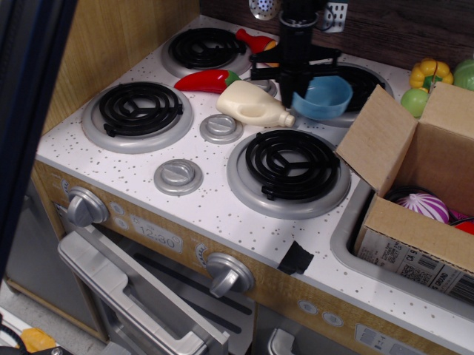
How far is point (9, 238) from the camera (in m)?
0.20
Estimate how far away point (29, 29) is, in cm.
17.0
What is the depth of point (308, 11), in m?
0.45
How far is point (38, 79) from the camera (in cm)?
18.1
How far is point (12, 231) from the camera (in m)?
0.20
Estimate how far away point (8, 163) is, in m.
0.18
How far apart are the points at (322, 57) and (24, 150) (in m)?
0.39
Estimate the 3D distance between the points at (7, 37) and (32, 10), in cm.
1.6
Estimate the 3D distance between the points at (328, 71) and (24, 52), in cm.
40.4
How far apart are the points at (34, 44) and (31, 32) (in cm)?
0.5
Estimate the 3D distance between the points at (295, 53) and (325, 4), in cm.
5.8
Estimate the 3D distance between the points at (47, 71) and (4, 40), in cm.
1.9
